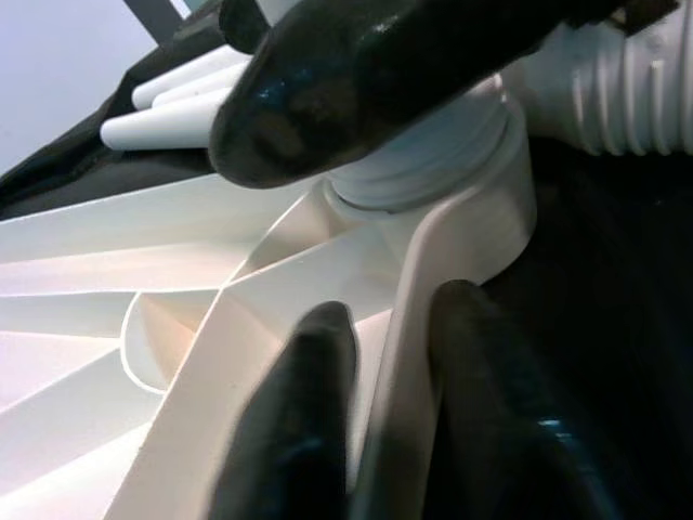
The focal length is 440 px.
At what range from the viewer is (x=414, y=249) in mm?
98

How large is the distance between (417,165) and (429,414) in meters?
0.056

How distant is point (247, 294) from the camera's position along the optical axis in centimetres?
13.7

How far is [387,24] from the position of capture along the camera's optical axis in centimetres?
6.1

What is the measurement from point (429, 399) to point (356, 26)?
69 mm

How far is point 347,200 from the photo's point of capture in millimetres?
129

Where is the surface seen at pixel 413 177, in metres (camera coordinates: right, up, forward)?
(0.015, 0.020, 0.107)

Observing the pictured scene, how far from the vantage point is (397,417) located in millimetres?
77

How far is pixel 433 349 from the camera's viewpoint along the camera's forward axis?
86 mm

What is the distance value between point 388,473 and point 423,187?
0.064m

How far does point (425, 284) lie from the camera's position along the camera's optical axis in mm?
96

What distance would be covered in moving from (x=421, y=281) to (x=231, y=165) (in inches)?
1.80

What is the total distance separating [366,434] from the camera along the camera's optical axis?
0.240 ft

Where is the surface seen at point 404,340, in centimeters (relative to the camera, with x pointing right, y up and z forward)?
(1.0, -1.6, 8.5)

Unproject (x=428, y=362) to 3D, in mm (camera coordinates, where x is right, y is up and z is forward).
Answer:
(16, -21, 91)

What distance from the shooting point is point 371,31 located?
0.062 m
